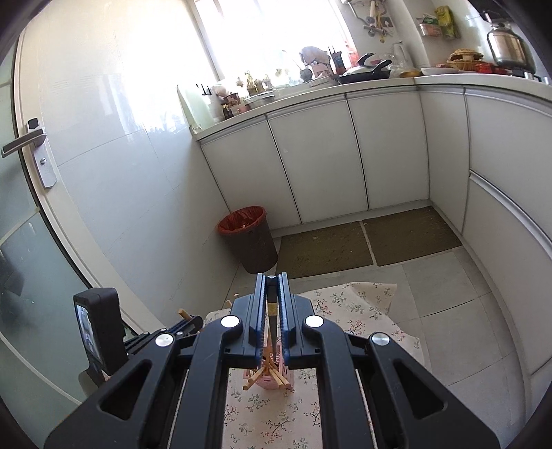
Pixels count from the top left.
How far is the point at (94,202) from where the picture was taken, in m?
0.463 meters.

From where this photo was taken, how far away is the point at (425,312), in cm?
60.0 centimeters.

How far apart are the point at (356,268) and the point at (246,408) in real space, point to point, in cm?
76.9 centimeters.

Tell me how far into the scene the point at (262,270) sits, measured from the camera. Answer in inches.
44.8 inches.

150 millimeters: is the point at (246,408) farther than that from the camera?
Yep.

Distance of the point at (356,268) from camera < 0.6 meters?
Nope.

